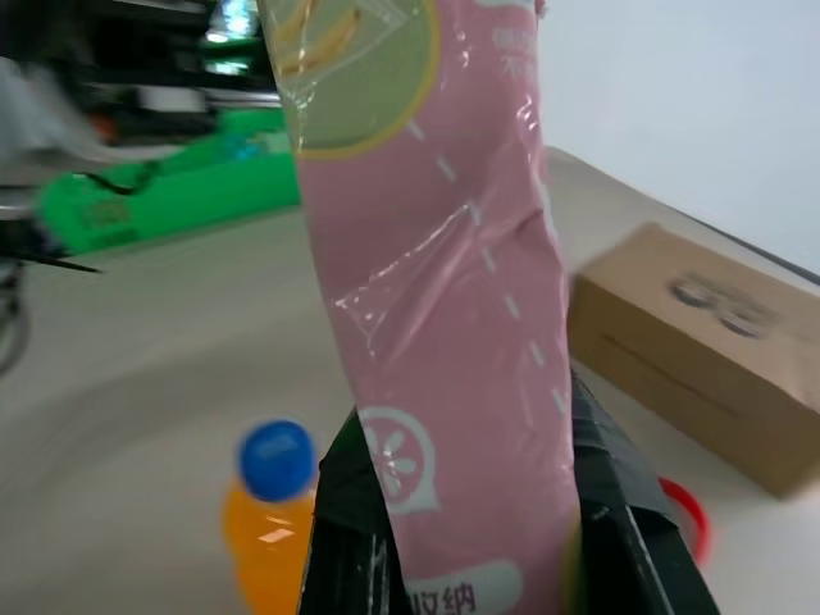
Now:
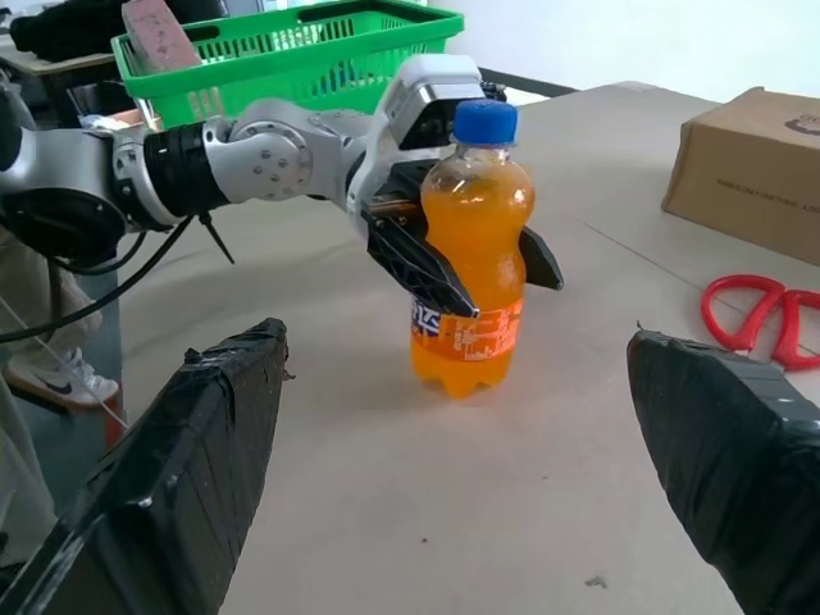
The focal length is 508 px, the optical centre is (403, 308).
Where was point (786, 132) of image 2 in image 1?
[665, 301]
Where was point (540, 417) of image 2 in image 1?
out of view
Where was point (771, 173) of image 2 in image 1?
[650, 342]
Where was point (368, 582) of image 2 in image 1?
out of view
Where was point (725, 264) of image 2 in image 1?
hidden
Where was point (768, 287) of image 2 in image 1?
hidden
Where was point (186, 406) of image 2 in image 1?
on the gripper
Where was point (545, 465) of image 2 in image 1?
out of view
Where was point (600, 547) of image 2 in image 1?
out of view
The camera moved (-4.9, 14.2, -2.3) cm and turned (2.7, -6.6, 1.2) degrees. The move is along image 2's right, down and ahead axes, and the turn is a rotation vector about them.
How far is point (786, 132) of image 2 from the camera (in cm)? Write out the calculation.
In image 1: (665, 301)
Lens distortion: small
With the camera's turn undone = (665, 301) rotated by (-2.7, 6.6, -1.2) degrees = (744, 319)
Disparity in y = 319 - 132 = 187 px
Pixels from centre = 319 - 308 = 11 px
Depth = (focal length * move down - pixels from centre * move ahead) / disparity = (508 * 14.2 - 11 * (-2.3)) / 187 = (7213.6 - (-25.3)) / 187 = 7238.9 / 187 = 38.7 cm
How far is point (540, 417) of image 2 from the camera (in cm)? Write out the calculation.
In image 1: out of view, so can't triangulate
Estimated depth ≈ 27.6 cm
